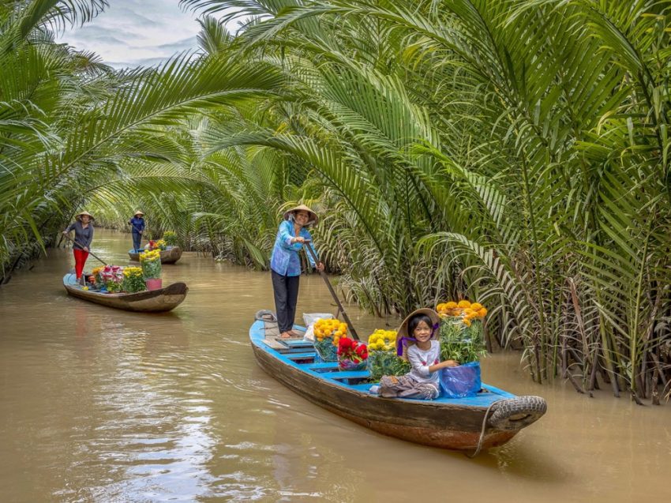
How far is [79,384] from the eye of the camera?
680 centimetres

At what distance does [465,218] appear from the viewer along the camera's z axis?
23.4 feet

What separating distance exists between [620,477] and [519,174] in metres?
2.72

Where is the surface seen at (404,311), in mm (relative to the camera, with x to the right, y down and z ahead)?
(866, 752, 8703)

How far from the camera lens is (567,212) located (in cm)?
562

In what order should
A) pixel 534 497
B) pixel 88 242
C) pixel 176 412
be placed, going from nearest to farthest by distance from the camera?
1. pixel 534 497
2. pixel 176 412
3. pixel 88 242

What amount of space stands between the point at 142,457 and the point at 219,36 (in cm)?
1564

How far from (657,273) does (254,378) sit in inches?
152

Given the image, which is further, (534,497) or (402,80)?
(402,80)

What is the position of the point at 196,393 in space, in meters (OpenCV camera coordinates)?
(-1.30, 1.32, 6.46)

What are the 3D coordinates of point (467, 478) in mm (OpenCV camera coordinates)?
(830, 1427, 4355)

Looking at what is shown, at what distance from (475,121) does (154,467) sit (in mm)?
4559

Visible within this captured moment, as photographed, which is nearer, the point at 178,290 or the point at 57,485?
the point at 57,485

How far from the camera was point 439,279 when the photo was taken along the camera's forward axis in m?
7.95

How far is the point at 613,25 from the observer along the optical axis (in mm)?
4414

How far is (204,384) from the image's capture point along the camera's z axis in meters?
6.79

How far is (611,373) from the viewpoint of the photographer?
588 centimetres

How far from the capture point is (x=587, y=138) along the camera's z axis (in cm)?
563

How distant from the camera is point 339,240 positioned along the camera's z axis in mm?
11266

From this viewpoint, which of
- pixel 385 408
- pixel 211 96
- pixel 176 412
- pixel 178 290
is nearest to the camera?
pixel 385 408

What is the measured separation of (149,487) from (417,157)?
4341 mm

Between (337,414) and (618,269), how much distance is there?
248 cm
